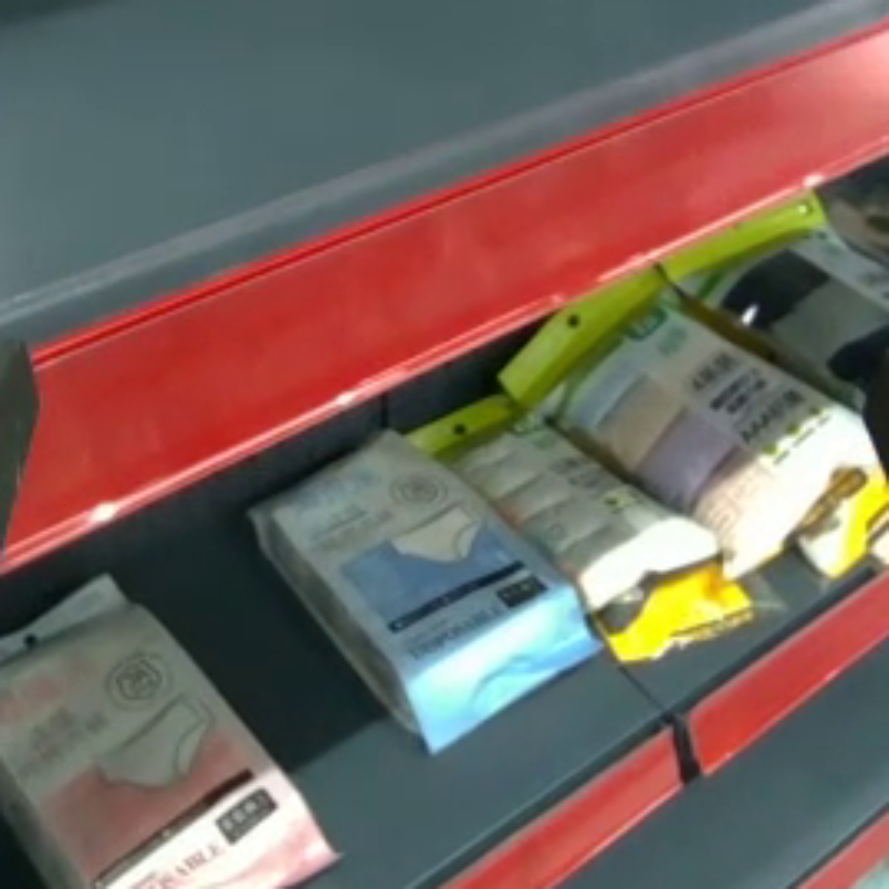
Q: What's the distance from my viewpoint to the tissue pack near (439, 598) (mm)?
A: 631 mm.
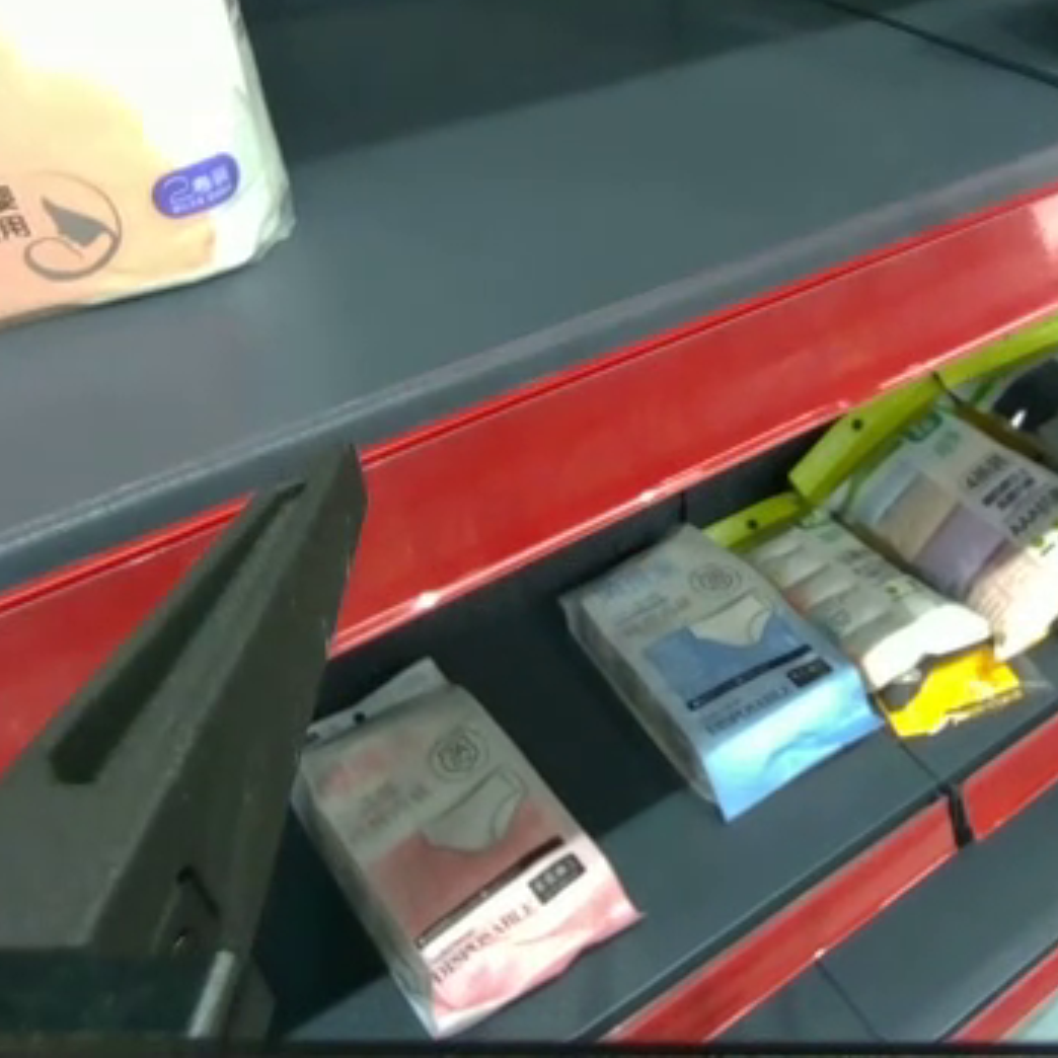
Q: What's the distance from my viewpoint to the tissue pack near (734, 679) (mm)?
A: 631 mm.
